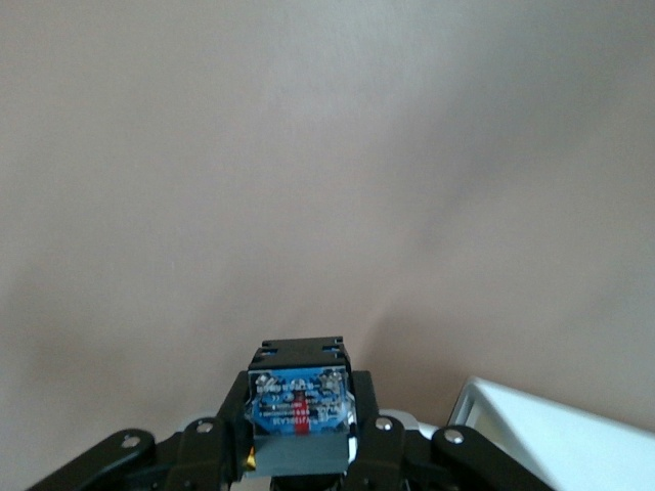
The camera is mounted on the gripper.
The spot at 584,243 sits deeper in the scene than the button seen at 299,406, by 20.2cm.
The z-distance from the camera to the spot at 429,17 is 29.5cm.
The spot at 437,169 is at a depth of 31.6cm.
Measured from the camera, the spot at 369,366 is 34.6cm away.
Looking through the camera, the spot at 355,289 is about 33.3cm away.
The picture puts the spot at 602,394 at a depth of 35.8cm.
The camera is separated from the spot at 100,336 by 33.5cm.
